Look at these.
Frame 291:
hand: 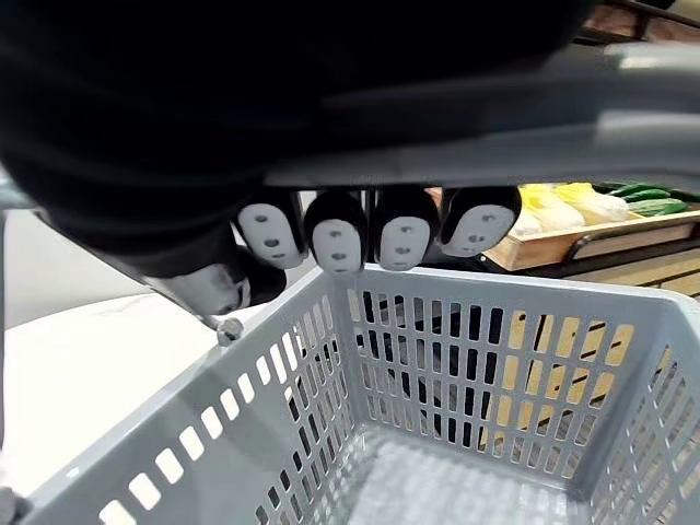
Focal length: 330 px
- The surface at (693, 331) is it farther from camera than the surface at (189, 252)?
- yes
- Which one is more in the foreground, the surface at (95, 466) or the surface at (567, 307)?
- Should be the surface at (95, 466).
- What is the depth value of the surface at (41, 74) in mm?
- Roughly 42 millimetres.
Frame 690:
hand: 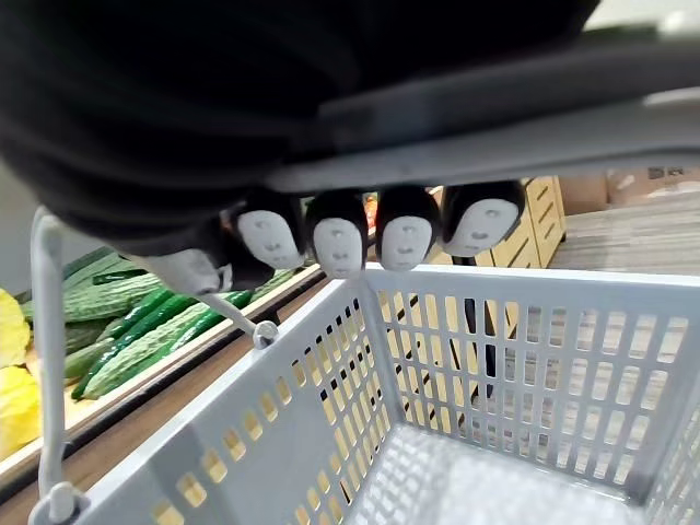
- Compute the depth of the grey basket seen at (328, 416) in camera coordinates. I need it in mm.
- The camera is 269 millimetres from the grey basket seen at (328, 416).
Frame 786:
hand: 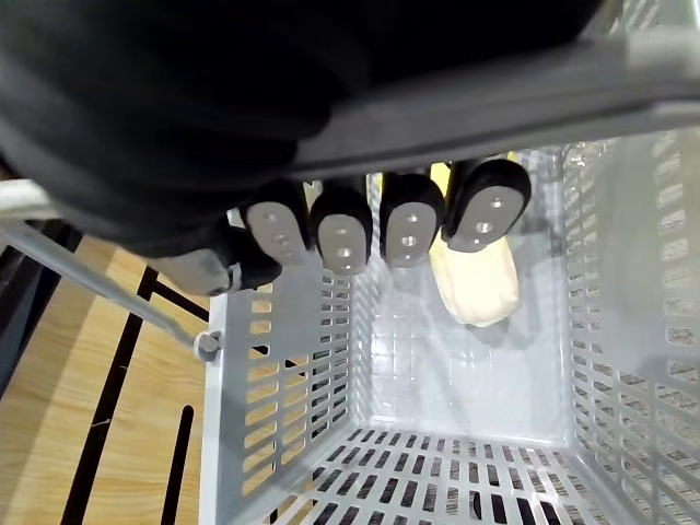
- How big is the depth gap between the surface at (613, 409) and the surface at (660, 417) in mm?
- The surface at (613, 409) is 50 millimetres farther back.
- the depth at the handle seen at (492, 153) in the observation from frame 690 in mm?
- Roughly 57 millimetres.
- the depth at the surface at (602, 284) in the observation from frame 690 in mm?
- That's 208 millimetres.
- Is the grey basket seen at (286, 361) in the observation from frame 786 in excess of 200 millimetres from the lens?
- yes
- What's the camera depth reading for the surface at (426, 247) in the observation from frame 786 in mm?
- It's roughly 94 millimetres from the lens.
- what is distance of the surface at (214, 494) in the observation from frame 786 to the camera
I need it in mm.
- Roughly 192 millimetres from the viewpoint.
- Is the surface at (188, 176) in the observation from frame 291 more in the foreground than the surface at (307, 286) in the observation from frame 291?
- yes
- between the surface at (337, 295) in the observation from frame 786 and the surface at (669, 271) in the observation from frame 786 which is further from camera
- I think the surface at (337, 295) in the observation from frame 786.
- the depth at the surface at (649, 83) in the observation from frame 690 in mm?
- 46 millimetres from the camera.
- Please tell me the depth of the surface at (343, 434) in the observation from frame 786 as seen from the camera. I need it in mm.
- I'd estimate 311 millimetres.
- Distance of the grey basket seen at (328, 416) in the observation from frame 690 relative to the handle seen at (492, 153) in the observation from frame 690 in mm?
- Roughly 254 millimetres in a straight line.
